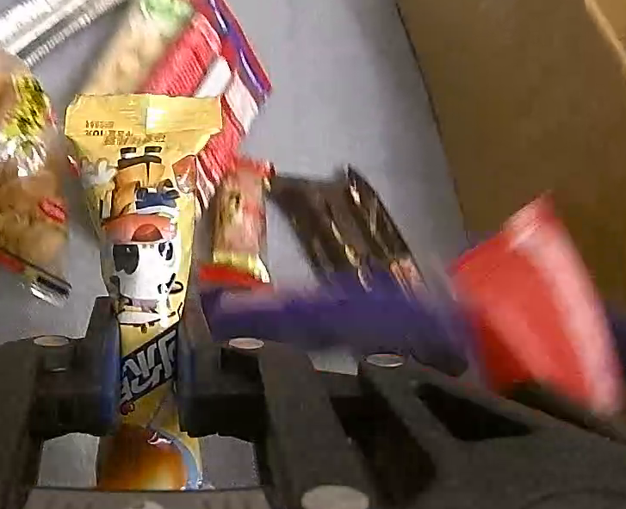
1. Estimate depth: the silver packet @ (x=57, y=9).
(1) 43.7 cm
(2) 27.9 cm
2
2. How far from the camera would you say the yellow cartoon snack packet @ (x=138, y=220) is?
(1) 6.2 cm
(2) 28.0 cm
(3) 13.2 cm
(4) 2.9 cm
3
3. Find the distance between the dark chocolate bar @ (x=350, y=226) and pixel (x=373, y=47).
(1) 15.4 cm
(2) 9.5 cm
1
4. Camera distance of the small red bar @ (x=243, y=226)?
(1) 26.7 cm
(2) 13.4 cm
1
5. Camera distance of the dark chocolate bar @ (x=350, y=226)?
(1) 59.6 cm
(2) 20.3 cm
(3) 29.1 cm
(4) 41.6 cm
3
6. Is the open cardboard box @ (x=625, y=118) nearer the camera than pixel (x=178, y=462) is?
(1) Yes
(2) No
2
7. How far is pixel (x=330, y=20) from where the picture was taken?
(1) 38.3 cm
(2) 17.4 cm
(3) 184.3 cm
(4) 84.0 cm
1
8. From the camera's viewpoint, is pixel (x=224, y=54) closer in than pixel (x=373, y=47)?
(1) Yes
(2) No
1
